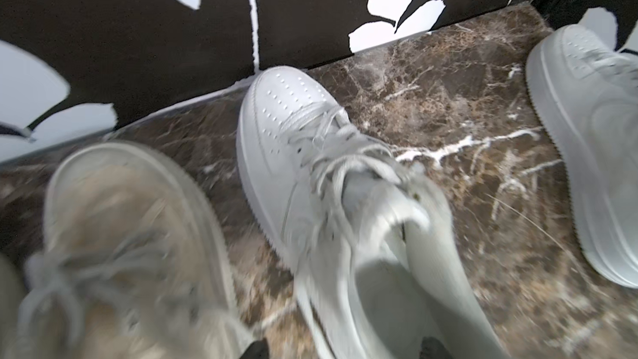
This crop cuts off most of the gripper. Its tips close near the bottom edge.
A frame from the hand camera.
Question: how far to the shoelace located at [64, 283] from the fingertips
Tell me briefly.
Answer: 14.0 centimeters, roughly.

